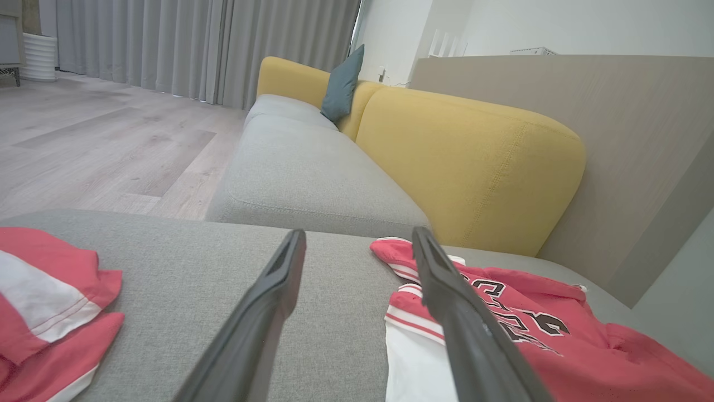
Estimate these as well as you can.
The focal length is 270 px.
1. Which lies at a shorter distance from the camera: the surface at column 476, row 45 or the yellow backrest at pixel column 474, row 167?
The yellow backrest at pixel column 474, row 167 is nearer.
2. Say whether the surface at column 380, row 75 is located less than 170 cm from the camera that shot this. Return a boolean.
False
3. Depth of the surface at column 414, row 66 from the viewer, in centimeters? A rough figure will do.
Approximately 176 cm.
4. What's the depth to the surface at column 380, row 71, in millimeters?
Approximately 2239 mm.
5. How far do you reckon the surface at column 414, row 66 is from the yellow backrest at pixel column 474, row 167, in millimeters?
That's roughly 1351 mm.
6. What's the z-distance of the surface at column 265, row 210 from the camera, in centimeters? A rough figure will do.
It's about 57 cm away.
